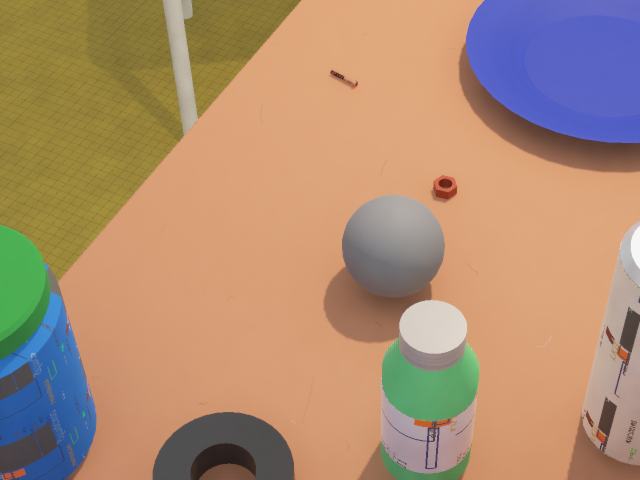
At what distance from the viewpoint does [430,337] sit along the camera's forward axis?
0.528 metres

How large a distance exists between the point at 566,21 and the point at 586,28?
1.5 cm

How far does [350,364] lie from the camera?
0.645m

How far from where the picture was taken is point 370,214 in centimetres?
64.4

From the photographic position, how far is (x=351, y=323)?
0.663 meters

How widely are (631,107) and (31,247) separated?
40.9cm

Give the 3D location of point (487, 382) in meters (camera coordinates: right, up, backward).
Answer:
(0.088, -0.075, -0.634)

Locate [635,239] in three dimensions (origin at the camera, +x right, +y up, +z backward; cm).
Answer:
(13.6, 0.0, -52.0)

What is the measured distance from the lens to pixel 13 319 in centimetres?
51.6

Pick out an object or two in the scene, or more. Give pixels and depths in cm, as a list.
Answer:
- nut [445,183]: 73.0 cm

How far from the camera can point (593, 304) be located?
667 millimetres

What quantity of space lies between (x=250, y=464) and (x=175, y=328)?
0.103 m

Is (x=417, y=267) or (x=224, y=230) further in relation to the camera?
(x=224, y=230)

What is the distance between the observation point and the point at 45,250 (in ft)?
6.433

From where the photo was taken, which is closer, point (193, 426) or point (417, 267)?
point (193, 426)

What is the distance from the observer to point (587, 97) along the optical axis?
77.6 cm

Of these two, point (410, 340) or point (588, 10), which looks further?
point (588, 10)

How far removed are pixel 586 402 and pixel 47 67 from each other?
6.040 feet
